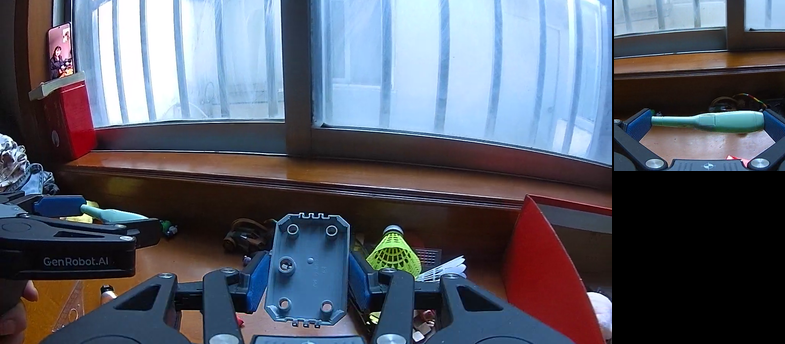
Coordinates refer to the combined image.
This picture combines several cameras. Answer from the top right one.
Estimate the camera's range to the spot at <728, 52>. I need it in centimeters. Use a full sentence.
From the viewpoint of this photo, the spot at <728, 52> is 42.2 cm away.

Please report the distance between the lens and the spot at <646, 104>. I need it in centimeters. Use a full sentence.
The spot at <646, 104> has a depth from the camera of 39.4 cm.

Which is farther from the spot the photo was taken from, the spot at <677, 56> or the spot at <656, 131>? Use a full sentence.
Given the spot at <677, 56> and the spot at <656, 131>, the farther one from the lens is the spot at <677, 56>.

How much farther off is the spot at <709, 37> than the spot at <770, 152> (centimeters)? Use a full sentence.
The spot at <709, 37> sits deeper in the scene than the spot at <770, 152>, by 38.5 cm.

Along the viewing direction, how far away is the wooden desk at <704, 143> (centimeters)? Use a full sentence.
The wooden desk at <704, 143> sits 31.8 cm from the camera.

Give me the range from the camera to the spot at <621, 115>. I need it in centimeters. Use a full sentence.
The spot at <621, 115> has a depth from the camera of 39.3 cm.

